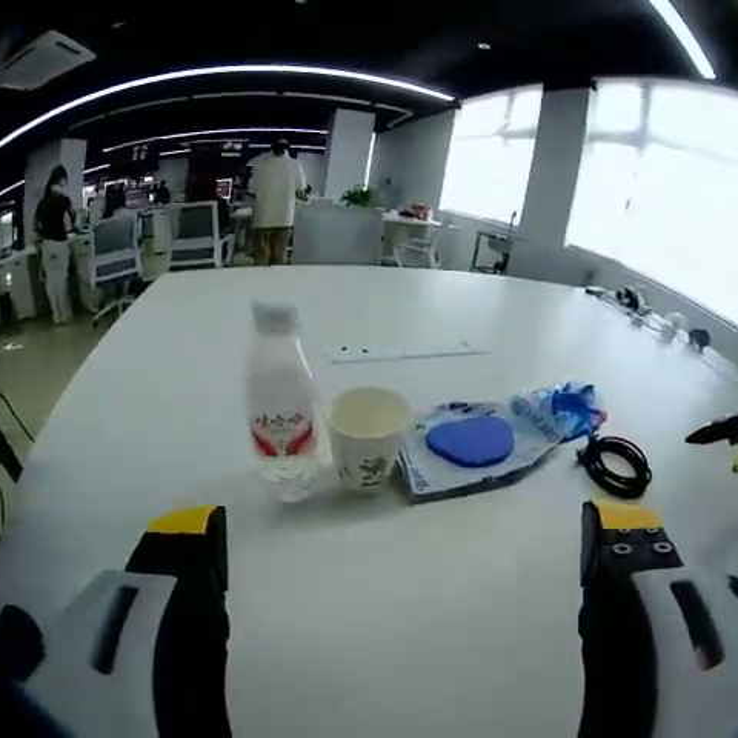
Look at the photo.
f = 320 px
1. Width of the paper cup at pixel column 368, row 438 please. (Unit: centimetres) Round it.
Approximately 5 centimetres.
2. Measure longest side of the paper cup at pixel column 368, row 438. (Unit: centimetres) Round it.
It's about 9 centimetres long.
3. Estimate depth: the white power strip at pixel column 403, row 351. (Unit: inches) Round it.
The camera is 21 inches from the white power strip at pixel column 403, row 351.
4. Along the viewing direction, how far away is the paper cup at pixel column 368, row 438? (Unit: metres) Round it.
Depth: 0.24 metres.
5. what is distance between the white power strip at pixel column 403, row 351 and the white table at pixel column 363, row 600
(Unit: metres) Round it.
Around 0.40 metres, point to point.
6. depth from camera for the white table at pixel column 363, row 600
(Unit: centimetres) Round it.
That's 19 centimetres.
